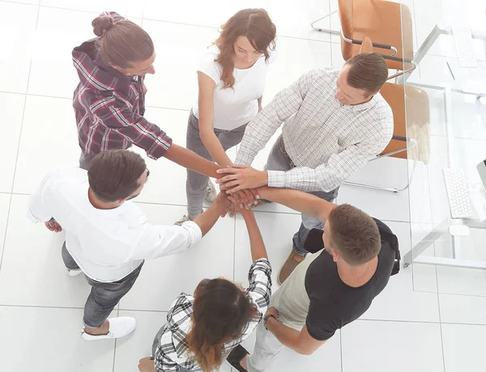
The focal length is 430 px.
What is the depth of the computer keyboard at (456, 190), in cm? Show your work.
Endpoints: (453, 169), (462, 218)
Real size ≈ 28.7 cm
Size in pixels = √((462 − 453)² + (218 − 169)²) = 50 px
Distance = focal length × real size ÷ size in pixels = 430 × 28.7 ÷ 50 = 246.8 cm
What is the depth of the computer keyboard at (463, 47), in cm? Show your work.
Endpoints: (460, 27), (468, 68)
Real size ≈ 27.3 cm
Size in pixels = √((468 − 460)² + (68 − 27)²) = 42 px
Distance = focal length × real size ÷ size in pixels = 430 × 27.3 ÷ 42 = 279.5 cm
